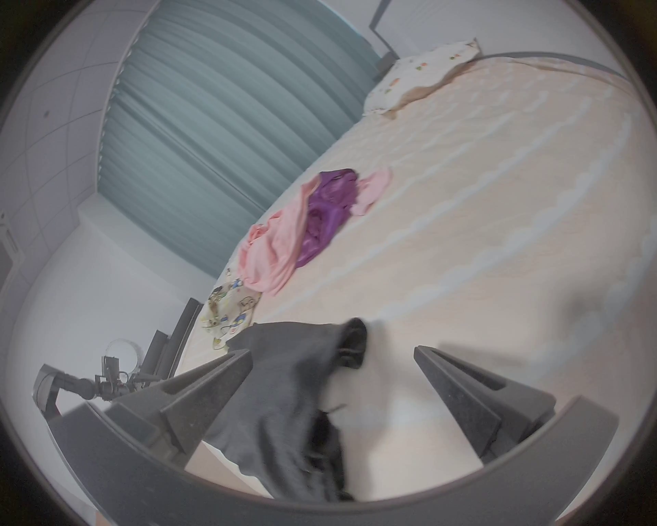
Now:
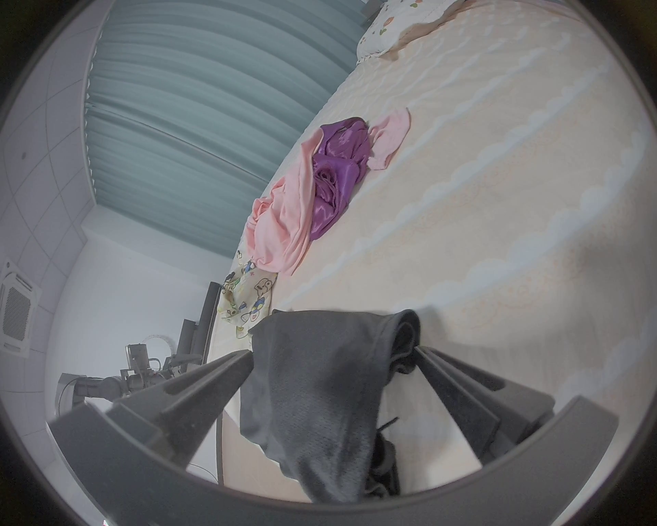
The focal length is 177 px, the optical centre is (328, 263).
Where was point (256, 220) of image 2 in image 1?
[250, 243]
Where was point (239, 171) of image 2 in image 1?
[239, 194]
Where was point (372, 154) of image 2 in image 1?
[356, 202]
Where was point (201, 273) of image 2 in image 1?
[181, 285]
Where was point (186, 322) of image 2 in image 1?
[158, 333]
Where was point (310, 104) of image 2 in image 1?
[315, 145]
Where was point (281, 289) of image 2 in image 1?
[263, 307]
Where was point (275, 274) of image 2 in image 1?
[259, 294]
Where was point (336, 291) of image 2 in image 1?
[311, 309]
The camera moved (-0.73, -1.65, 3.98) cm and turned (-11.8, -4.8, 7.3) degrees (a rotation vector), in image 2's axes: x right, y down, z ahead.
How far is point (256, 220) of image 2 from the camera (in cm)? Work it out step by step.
In image 1: (250, 243)
Lens distortion: small
Without the rotation = (250, 243) rotated by (11.8, 4.8, -7.3) degrees = (260, 216)
Shift in x = 260 − 256 = 4 px, too small to triangulate
Estimated depth ≈ 37.3 cm
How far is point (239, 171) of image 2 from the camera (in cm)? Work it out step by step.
In image 1: (239, 194)
Lens distortion: too large to triangulate
Estimated depth ≈ 151.1 cm
